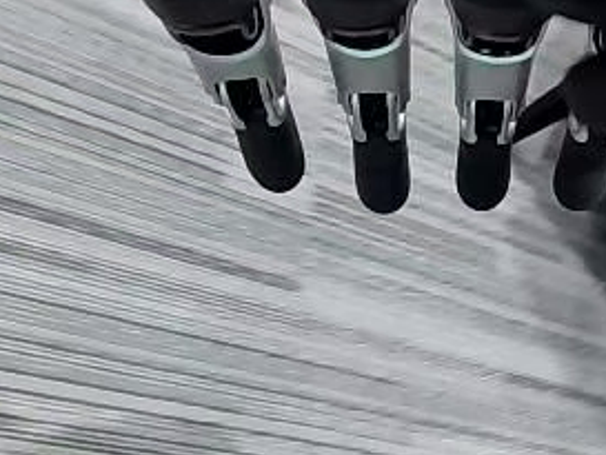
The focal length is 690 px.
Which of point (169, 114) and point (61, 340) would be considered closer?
point (61, 340)

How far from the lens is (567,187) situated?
17.3 cm

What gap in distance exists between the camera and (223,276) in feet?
1.686

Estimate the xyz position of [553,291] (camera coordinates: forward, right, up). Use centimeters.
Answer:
(64.3, 24.2, -6.0)

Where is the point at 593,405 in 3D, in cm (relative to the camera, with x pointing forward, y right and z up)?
(59.5, 26.7, -16.2)

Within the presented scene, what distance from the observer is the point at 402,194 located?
0.196 meters

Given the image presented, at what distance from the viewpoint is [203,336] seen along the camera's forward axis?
48.8 cm

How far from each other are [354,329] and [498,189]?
0.356 meters

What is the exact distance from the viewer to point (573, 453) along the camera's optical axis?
1.831ft

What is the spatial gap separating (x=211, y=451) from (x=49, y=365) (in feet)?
0.361

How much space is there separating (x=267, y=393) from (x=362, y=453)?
0.082 m

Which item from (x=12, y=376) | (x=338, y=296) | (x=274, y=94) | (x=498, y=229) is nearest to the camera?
(x=274, y=94)

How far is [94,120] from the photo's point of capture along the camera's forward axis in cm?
53.5

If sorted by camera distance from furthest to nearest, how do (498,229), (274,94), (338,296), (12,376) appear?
(498,229)
(338,296)
(12,376)
(274,94)

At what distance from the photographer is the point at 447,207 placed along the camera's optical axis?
25.11 inches

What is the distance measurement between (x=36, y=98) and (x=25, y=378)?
196 mm

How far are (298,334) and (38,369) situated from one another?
169 millimetres

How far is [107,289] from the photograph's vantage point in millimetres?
480

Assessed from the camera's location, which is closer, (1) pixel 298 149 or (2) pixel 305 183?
(1) pixel 298 149

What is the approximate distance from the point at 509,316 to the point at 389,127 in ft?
1.544

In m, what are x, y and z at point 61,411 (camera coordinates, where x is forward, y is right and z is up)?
(0.435, -0.143, -0.112)

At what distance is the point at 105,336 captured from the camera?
1.524 feet

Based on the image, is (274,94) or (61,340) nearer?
(274,94)
